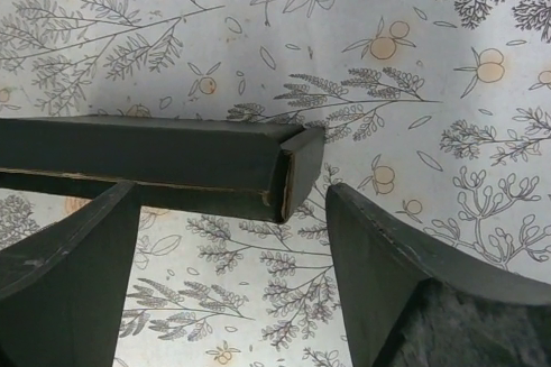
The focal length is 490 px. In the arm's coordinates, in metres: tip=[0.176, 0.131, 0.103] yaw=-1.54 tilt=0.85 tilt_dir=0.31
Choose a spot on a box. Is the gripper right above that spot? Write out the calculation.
Box: at (225, 168)
Where the gripper would land: (236, 193)
Error right in the image ≈ -0.005 m
Error up in the image ≈ 0.007 m
Image right, in the arm's axes = (cos(yaw), sin(yaw)) = (cos(-1.54), sin(-1.54)) = (0.031, -1.000)
Image up, in the arm's axes = (-sin(yaw), cos(yaw)) = (1.000, 0.031)
Move = error right · image right + error up · image up = -0.005 · (0.031, -1.000) + 0.007 · (1.000, 0.031) = (0.007, 0.005) m
Goal = tip + move = (0.176, 0.131) + (0.007, 0.005) = (0.183, 0.136) m
Distance to move = √(0.007² + 0.005²) = 0.009 m
Lined up (within 0.02 m)? 0.009 < 0.02, so yes
